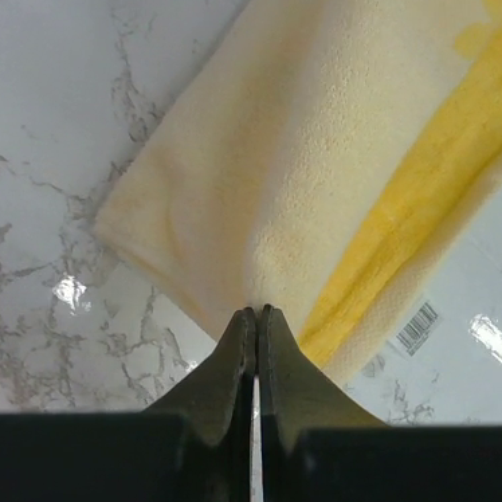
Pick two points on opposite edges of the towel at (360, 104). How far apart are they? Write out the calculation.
True size ≈ 13.6 cm
Endpoints: (243, 12), (482, 200)
Apparent size = sqrt((482 - 243)^2 + (200 - 12)^2) = 304 px
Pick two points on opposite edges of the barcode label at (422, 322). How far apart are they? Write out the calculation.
True size ≈ 2.5 cm
Endpoints: (403, 347), (434, 308)
Apparent size = sqrt((434 - 403)^2 + (347 - 308)^2) = 50 px
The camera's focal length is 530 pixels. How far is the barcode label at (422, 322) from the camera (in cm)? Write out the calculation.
Distance = focal length * true size / apparent size = 530 * 2.5 / 50 = 26.5 cm
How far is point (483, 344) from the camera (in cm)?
27.3
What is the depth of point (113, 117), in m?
0.21
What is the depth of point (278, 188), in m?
0.17
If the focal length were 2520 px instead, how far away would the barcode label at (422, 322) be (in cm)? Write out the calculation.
Distance = focal length * true size / apparent size = 2520 * 2.5 / 50 = 126.0 cm
